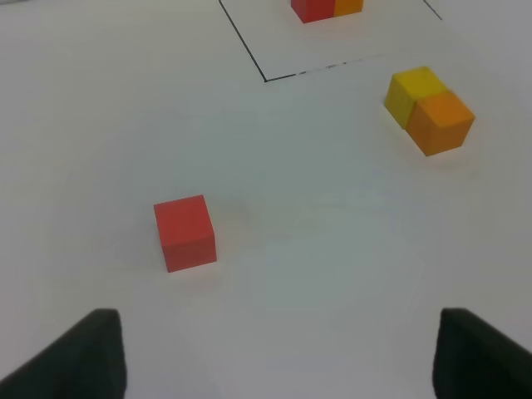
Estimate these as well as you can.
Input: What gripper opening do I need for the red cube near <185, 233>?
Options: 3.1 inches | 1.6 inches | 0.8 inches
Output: 1.6 inches
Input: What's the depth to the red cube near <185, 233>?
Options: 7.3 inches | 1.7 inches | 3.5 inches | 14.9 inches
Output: 14.9 inches
